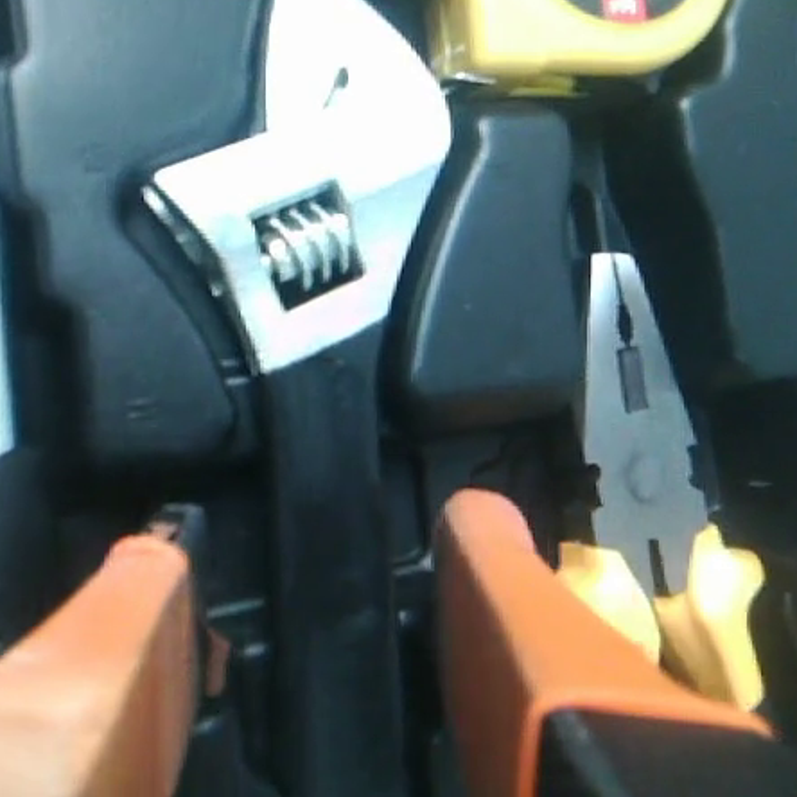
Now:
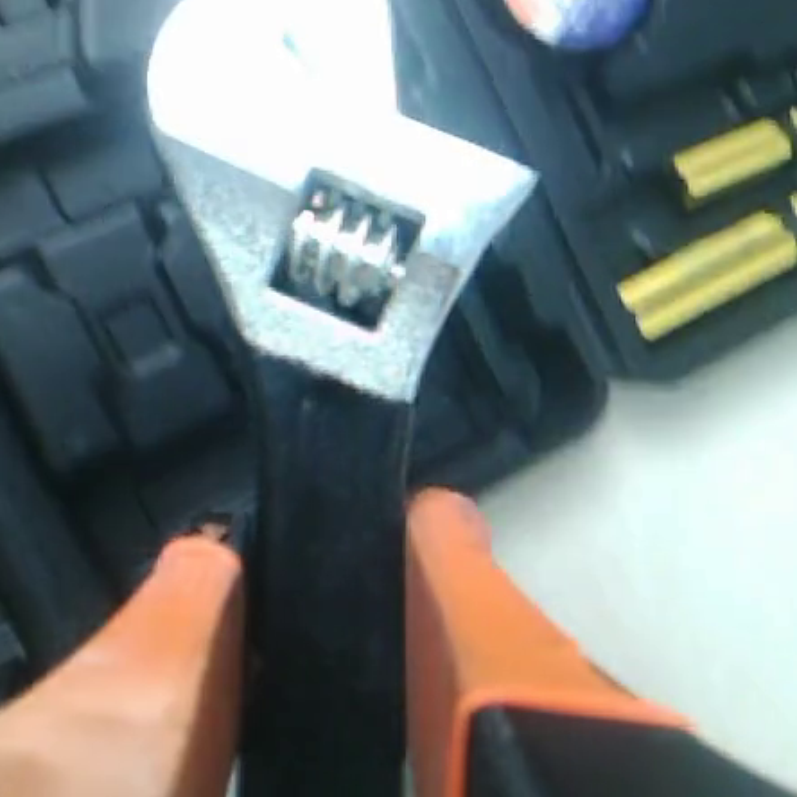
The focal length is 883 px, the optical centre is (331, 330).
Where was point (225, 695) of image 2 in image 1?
on the gripper
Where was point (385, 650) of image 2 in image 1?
moved
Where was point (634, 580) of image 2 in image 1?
out of view
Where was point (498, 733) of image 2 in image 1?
on the gripper
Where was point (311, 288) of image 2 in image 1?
moved
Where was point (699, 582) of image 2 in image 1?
out of view
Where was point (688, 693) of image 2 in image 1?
out of view
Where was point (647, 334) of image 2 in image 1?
out of view
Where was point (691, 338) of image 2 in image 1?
out of view
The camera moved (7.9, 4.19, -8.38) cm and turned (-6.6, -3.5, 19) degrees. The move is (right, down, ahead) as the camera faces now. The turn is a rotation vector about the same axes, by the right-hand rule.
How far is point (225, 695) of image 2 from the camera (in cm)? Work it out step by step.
Same point in image 1: it moves with the camera, so can't triangulate
Estimated depth ≈ 9.7 cm
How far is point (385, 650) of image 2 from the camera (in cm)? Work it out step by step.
Same point in image 1: it moved, so can't triangulate
Estimated depth ≈ 11.5 cm
